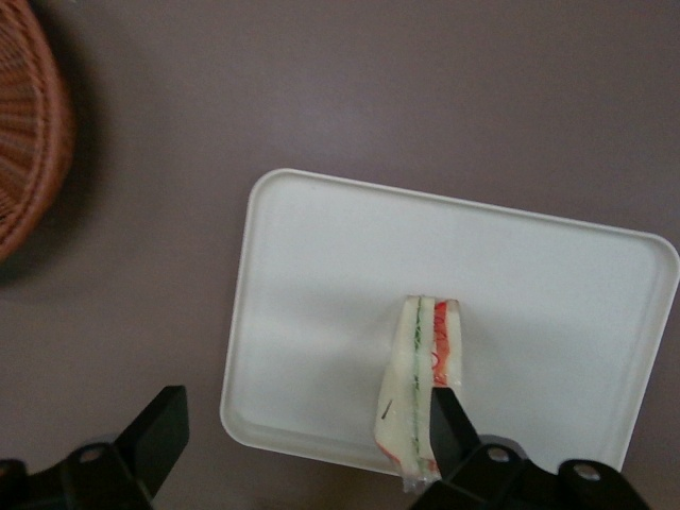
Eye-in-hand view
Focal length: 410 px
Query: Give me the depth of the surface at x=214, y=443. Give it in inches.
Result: 16.1 inches.
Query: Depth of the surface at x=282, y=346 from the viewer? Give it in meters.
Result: 0.388 meters.
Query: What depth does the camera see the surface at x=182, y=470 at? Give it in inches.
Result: 16.3 inches.
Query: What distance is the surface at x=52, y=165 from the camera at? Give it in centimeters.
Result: 31.8 centimeters.
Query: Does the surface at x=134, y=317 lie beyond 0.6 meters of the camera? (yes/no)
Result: No.
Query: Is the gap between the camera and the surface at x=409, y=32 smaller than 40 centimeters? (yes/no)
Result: Yes.
